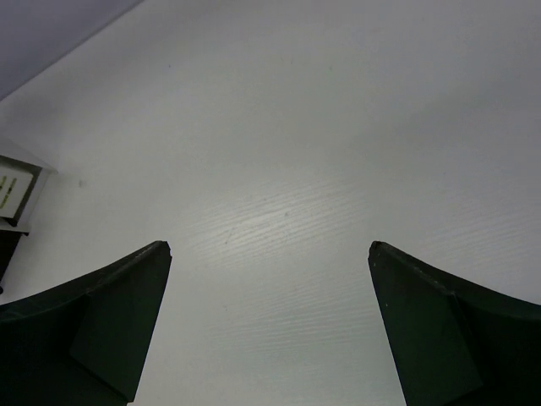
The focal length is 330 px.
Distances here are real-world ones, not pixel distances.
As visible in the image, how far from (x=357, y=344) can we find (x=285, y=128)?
0.220 metres

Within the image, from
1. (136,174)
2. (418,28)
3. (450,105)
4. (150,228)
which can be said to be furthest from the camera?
(136,174)

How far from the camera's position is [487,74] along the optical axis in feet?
0.911

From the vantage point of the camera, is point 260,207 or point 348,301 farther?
point 260,207

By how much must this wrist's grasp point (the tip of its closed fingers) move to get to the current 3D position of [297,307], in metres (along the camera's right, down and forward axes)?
(0.027, 0.077, 0.161)

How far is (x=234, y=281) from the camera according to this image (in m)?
0.344

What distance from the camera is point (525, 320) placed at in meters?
0.060

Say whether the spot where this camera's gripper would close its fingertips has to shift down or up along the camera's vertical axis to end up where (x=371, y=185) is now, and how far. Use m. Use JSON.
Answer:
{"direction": "up", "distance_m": 0.035}

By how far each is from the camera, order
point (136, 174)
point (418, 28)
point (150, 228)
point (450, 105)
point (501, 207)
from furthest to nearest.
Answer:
1. point (136, 174)
2. point (150, 228)
3. point (418, 28)
4. point (450, 105)
5. point (501, 207)

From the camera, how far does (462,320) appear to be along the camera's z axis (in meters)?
0.076

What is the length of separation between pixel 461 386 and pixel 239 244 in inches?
11.15

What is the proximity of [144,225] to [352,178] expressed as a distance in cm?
25.9

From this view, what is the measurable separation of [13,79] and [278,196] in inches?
24.89

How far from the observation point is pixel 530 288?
0.778 ft

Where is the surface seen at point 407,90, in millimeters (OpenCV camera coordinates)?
(129, -102, 304)

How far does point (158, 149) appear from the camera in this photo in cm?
43.0

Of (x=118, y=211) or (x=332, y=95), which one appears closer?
(x=332, y=95)

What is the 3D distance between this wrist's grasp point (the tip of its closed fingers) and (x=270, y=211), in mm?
193

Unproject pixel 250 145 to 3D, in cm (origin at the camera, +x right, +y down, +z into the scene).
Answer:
(-1.9, -6.3, 36.9)

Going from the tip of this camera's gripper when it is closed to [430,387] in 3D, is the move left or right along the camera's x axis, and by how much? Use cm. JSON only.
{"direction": "right", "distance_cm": 4.5}

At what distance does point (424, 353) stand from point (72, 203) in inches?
20.30

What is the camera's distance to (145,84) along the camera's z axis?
0.467 meters

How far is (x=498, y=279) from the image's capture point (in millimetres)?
247

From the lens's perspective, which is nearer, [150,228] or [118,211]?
[150,228]

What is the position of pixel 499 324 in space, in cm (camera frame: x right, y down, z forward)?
(4.5, 2.4, 6.3)

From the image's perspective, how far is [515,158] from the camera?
10.13 inches

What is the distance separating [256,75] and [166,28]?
187mm
